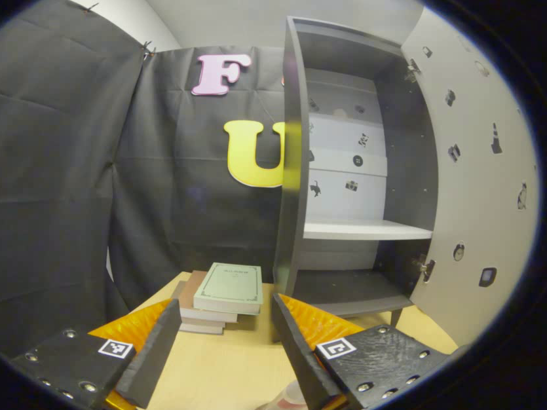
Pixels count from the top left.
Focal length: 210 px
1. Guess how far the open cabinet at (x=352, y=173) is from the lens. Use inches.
The depth is 27.3 inches.
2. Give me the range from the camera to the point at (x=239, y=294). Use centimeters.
Roughly 49.4 centimeters.
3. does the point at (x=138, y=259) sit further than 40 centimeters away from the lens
yes
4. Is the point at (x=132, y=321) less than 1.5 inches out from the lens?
no
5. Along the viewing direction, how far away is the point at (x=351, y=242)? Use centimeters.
65.6 centimeters, roughly.
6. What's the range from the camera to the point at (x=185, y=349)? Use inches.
Somewhere near 13.6 inches.
